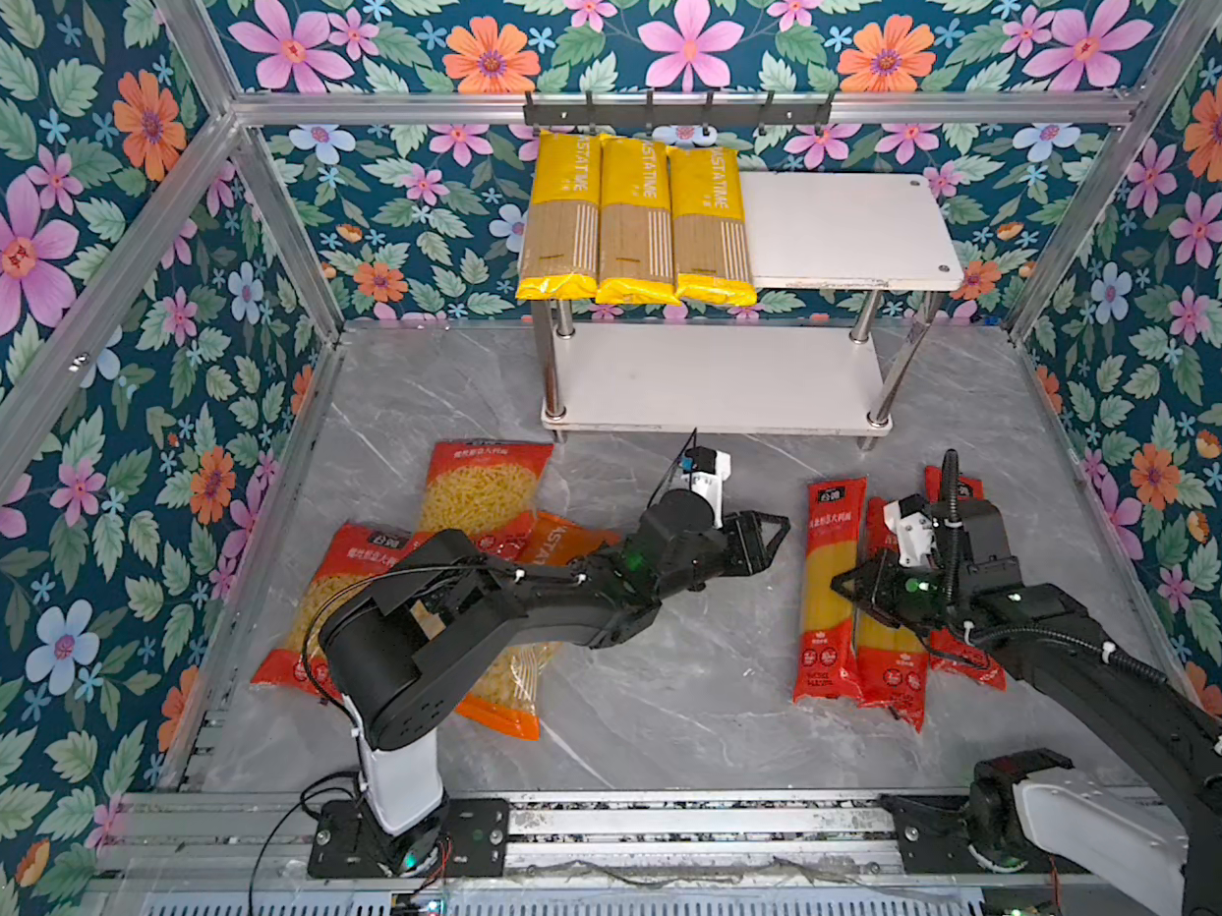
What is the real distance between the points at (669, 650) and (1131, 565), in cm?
66.2
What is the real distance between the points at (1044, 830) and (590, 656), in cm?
49.0
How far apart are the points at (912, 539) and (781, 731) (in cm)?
26.9
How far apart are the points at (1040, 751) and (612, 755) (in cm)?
43.9
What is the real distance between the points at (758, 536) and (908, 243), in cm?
38.1
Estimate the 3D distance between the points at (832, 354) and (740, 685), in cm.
52.1
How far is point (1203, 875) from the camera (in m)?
0.432
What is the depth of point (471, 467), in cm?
99.4
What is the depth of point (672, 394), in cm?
106.1
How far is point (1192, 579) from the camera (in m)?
0.906
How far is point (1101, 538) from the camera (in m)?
1.033
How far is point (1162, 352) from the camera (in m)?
0.939
